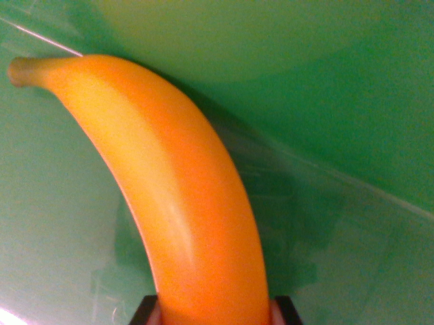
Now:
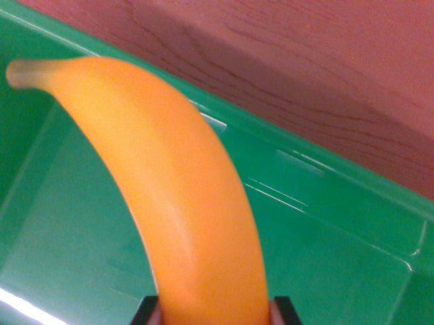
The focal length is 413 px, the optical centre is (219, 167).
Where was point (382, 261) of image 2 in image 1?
out of view
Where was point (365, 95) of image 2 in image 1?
out of view
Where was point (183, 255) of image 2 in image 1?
moved
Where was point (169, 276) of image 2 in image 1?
moved
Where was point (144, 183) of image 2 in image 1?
moved
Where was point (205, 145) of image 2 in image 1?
moved
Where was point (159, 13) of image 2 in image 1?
out of view
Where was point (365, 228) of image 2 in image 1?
out of view
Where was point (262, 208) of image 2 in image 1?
[362, 203]
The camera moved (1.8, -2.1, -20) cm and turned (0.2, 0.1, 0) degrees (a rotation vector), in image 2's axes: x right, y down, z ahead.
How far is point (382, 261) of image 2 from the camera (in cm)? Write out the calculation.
Match in image 1: out of view, so can't triangulate
Depth ≈ 36.5 cm
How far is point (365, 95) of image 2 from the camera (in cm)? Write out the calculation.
Match in image 1: out of view, so can't triangulate
Depth ≈ 37.6 cm
